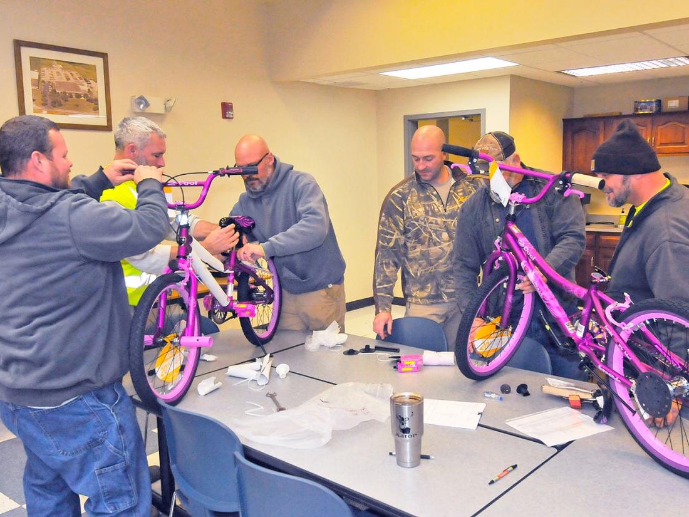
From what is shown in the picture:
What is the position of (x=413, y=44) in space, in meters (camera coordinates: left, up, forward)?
(-0.53, 1.66, 4.71)

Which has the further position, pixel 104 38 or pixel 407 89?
pixel 407 89

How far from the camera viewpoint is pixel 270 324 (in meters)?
3.09

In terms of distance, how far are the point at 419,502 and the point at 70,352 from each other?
1122 mm

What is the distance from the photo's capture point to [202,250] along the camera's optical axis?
8.78 feet

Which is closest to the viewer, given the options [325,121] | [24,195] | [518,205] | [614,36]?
[24,195]

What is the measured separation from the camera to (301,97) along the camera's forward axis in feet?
20.2

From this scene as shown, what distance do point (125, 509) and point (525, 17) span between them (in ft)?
12.1

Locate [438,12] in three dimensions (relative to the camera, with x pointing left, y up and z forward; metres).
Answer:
(-0.69, 1.81, 4.50)

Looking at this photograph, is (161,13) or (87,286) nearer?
(87,286)

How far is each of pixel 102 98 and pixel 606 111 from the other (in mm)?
5528

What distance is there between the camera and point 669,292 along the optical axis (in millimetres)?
1833

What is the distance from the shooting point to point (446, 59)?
462cm

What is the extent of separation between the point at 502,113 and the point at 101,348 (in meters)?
5.04

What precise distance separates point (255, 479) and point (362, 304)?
18.2 ft

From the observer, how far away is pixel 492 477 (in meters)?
1.60

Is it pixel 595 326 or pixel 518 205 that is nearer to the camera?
pixel 595 326

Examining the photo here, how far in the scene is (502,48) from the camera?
422 cm

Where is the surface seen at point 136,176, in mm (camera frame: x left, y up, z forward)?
(759, 299, 2245)

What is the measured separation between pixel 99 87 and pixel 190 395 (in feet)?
10.3

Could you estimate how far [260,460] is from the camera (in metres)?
1.85

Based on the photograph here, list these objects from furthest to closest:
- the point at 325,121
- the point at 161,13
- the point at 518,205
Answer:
the point at 325,121 → the point at 161,13 → the point at 518,205

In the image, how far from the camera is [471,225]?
2.74m
